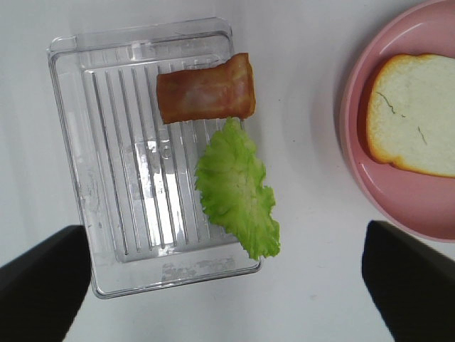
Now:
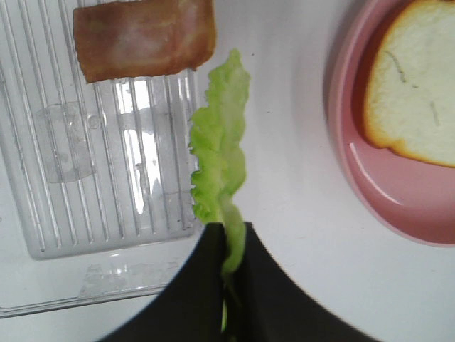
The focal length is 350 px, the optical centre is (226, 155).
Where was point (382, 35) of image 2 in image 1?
[374, 80]
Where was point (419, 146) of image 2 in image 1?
[413, 161]
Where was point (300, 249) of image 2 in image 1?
[327, 252]
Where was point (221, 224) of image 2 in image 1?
moved
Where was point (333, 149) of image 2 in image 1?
[347, 168]
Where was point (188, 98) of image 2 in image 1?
hidden
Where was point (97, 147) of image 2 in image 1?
[168, 172]
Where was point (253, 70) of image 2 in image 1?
[281, 111]
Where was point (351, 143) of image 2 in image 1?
[361, 163]
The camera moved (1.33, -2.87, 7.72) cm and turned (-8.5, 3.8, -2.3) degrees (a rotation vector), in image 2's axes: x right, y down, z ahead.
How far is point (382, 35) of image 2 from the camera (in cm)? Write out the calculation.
Same point in image 1: (374, 80)
Lens distortion: small
Without the rotation = (374, 80) rotated by (8.5, -3.8, 2.3) degrees = (357, 32)
Disparity in x = 357 - 382 = -25 px
Pixels from centre = 357 - 226 = 131 px
Depth = (focal length * move right - pixels from centre * move ahead) / disparity = (350 * 1.33 - 131 * 7.72) / (-25) = (465.5 - 1011.32) / (-25) = -545.82 / (-25) = 21.8 cm
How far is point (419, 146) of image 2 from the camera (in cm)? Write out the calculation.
Same point in image 1: (413, 161)
Lens distortion: small
Without the rotation = (413, 161) rotated by (8.5, -3.8, 2.3) degrees = (386, 116)
Disparity in x = 386 - 419 = -33 px
Pixels from centre = 386 - 226 = 160 px
Depth = (focal length * move right - pixels from centre * move ahead) / disparity = (350 * 1.33 - 160 * 7.72) / (-33) = (465.5 - 1235.2) / (-33) = -769.7 / (-33) = 23.3 cm
